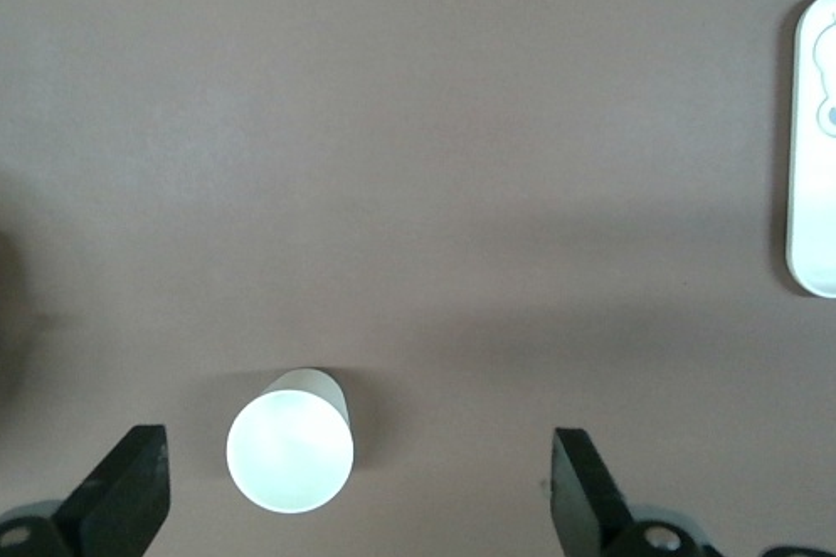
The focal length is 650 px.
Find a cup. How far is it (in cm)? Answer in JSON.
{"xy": [288, 440], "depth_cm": 39.2}
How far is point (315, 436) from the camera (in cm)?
39.2
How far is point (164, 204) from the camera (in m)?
0.466
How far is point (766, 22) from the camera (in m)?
0.470
